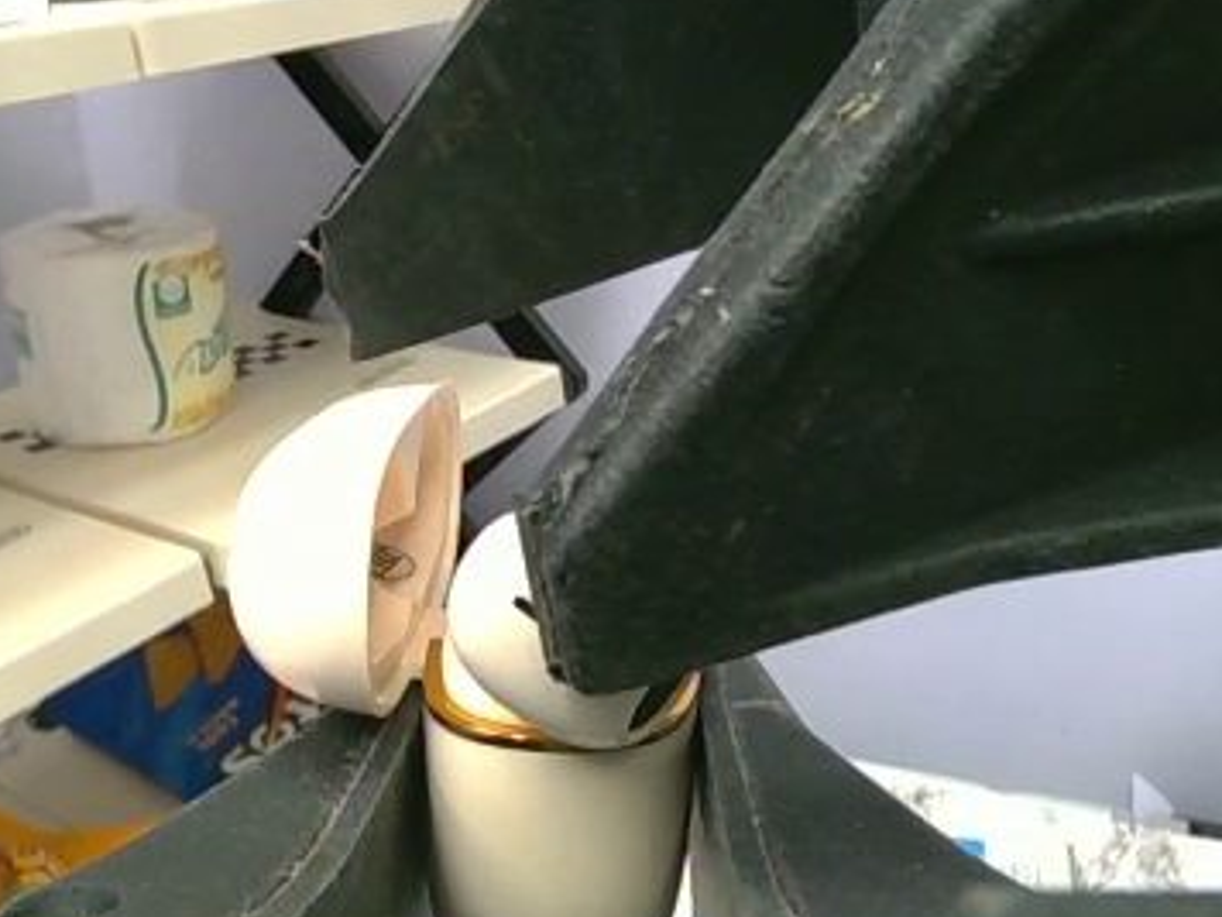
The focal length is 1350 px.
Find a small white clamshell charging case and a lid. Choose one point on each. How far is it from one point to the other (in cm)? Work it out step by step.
Small white clamshell charging case: pixel (557, 832), depth ≈ 10.4 cm
Lid: pixel (351, 506), depth ≈ 10.0 cm
Offset in the image plane ≈ 2.9 cm
Depth offset = 10.4 - 10.0 = 0.4 cm
Distance = √(offset in the image plane² + depth offset²) = √(2.9² + 0.4²) = 2.9 cm
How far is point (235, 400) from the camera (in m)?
0.69
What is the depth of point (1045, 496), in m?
0.09
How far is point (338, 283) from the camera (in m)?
0.14
